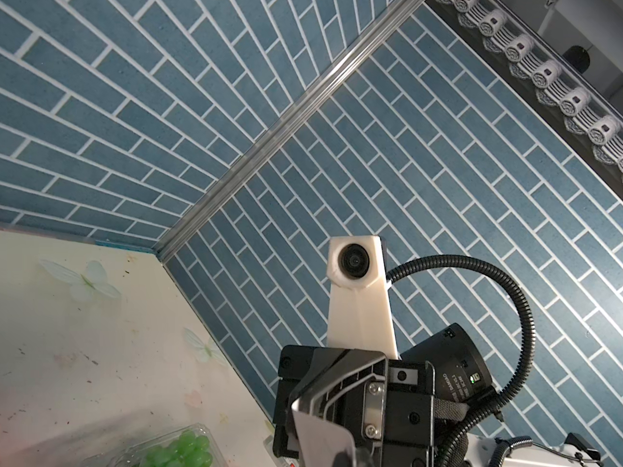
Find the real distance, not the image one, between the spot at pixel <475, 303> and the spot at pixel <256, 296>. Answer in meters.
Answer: Approx. 0.473m
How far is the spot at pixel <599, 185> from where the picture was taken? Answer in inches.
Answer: Approx. 22.1in
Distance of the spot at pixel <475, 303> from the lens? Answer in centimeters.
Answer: Approx. 60.0cm
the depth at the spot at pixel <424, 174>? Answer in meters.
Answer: Approx. 0.663m
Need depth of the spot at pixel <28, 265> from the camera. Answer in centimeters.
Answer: Approx. 50.7cm
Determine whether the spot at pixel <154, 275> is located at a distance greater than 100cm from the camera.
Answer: Nope
